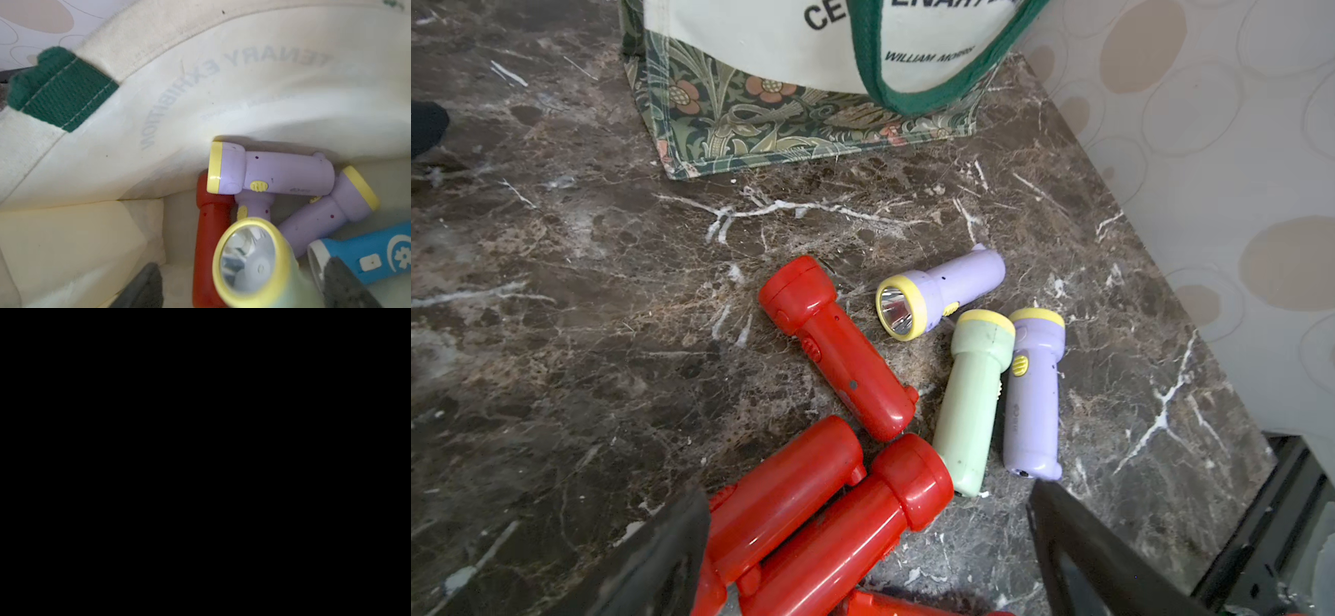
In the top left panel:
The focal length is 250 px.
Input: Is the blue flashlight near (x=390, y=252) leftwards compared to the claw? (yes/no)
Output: no
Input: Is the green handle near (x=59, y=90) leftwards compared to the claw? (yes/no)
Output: yes
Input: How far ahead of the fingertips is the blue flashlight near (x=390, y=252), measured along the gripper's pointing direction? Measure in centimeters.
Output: 9.1
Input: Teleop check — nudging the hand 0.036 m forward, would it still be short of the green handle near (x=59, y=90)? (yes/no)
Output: yes
